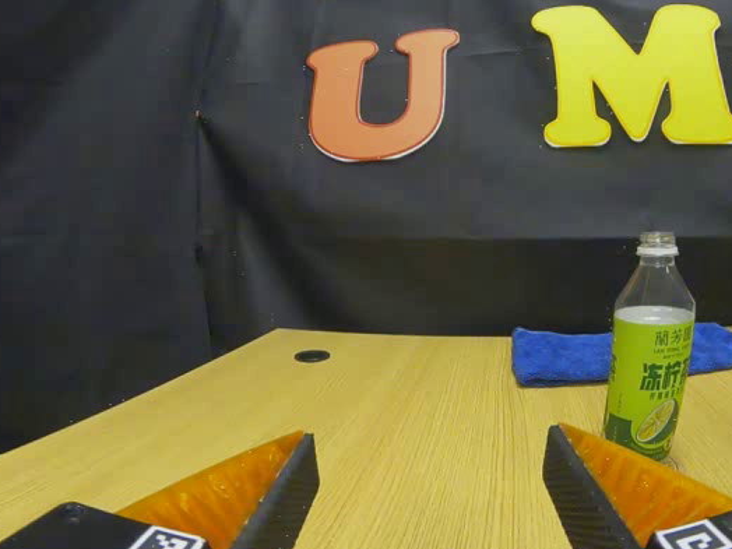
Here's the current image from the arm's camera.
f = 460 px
Verify: the bottle at 650,356 has smaller depth from the camera than the surface at 467,74.
Yes.
Quick one: the table at 398,401 nearer the lens than the surface at 288,261?
Yes.
Given the surface at 724,172 and the surface at 249,197, return the one farther from the camera.
The surface at 249,197.
Distance of the surface at 363,228 from the lens?
721 mm.
depth from camera for the surface at 717,228
500 mm.
